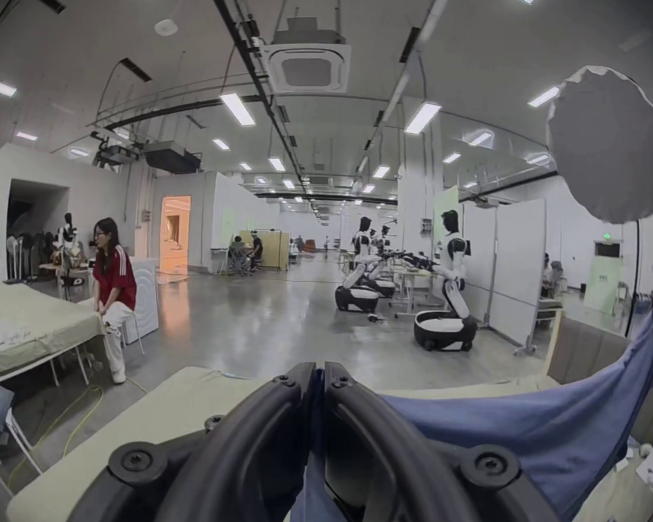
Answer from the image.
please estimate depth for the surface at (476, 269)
Around 11.7 ft.
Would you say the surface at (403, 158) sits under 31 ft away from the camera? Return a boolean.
True
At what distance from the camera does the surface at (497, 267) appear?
Around 9.8 ft.
